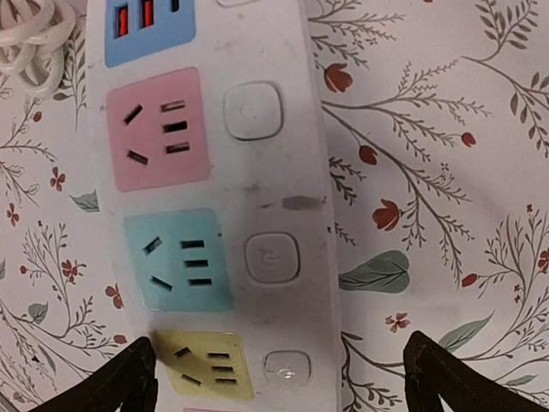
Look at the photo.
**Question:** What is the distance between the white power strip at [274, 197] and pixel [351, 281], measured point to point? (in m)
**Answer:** Approx. 0.057 metres.

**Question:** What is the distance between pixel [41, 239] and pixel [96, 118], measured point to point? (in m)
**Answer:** Approx. 0.100 metres.

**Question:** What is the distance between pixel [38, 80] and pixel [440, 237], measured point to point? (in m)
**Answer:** Approx. 0.212 metres.

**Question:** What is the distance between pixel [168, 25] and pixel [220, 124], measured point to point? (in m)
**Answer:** Approx. 0.037 metres.

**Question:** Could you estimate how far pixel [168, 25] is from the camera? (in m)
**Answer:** Approx. 0.074 metres.

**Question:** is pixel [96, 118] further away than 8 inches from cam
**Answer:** Nope.

